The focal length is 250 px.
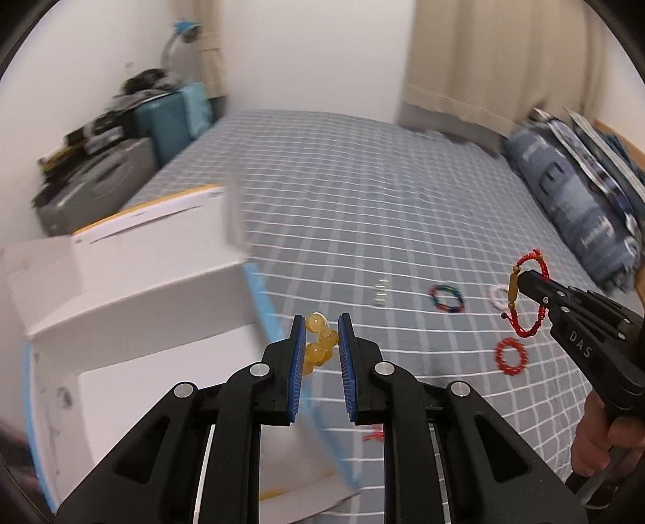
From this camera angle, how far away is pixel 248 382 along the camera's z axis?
6.9cm

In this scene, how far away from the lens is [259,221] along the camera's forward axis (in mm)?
509

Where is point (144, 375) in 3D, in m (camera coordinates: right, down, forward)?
(-0.238, 0.149, 0.248)

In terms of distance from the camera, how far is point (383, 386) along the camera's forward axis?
70mm

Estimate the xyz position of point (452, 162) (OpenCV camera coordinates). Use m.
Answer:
(0.529, -0.415, 0.841)

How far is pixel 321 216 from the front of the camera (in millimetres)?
537

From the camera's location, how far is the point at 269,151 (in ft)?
2.559

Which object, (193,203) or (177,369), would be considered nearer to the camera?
(177,369)

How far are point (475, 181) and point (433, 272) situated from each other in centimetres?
60.7

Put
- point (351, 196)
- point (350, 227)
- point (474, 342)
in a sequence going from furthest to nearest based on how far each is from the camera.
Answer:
point (351, 196), point (350, 227), point (474, 342)

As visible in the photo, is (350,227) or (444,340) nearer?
(444,340)

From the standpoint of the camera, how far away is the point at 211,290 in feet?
0.804

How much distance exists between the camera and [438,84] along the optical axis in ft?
2.501

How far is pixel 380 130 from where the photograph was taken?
943mm

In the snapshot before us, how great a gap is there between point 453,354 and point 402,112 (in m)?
1.080

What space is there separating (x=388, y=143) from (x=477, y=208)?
44.3 centimetres

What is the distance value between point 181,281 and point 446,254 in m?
0.480

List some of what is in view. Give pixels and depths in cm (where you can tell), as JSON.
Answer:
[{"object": "red bead bracelet", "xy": [511, 356]}, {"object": "white-pink bracelet", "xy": [496, 295]}, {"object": "open white cardboard box", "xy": [141, 306], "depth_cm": 21.1}, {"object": "multicoloured bracelet", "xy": [447, 298]}, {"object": "red cord bracelet", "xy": [529, 298]}, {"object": "amber bead bracelet", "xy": [319, 342]}]
